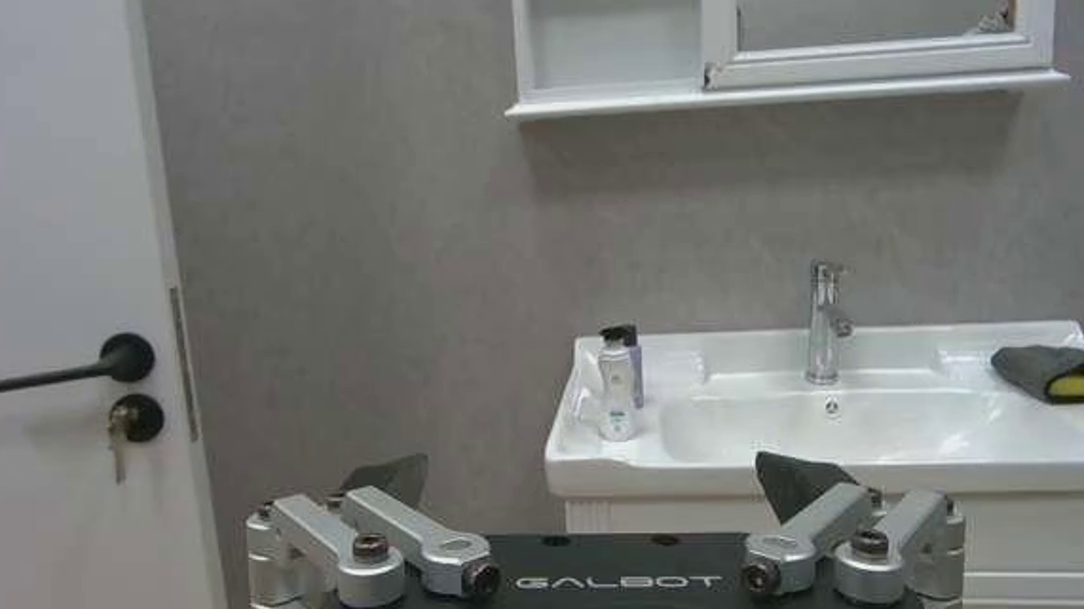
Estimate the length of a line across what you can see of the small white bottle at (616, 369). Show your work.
Actual size ~ 14.1 cm
Edge pixels: (616, 329), (616, 441)
Apparent size = 441 - 329 = 112 px
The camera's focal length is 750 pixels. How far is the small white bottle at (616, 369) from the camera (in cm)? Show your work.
Distance from the camera = focal length * actual size / apparent size = 750 * 14.1 / 112 = 94.4 cm
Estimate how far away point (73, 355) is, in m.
0.733
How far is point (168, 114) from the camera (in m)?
1.188
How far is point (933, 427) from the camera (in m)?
1.037
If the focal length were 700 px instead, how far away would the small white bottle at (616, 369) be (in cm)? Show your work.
Distance from the camera = focal length * actual size / apparent size = 700 * 14.1 / 112 = 88.1 cm
